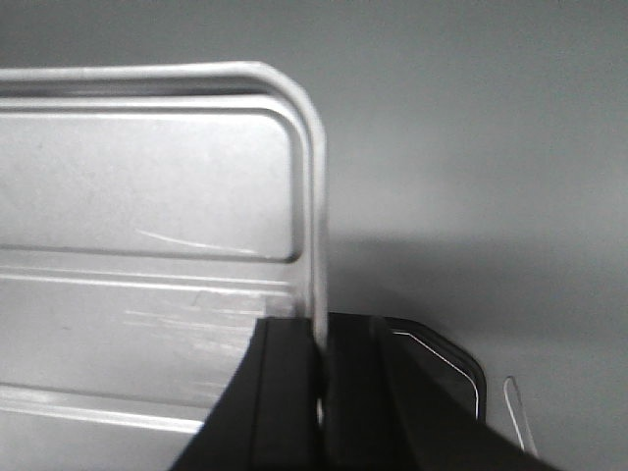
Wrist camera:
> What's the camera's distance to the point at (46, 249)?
6.3 inches
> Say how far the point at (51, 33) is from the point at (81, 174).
43.9 inches
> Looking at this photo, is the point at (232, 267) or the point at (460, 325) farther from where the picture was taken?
the point at (460, 325)
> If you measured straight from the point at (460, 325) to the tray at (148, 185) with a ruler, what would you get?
34.9 inches
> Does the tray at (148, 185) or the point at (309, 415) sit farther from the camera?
the tray at (148, 185)
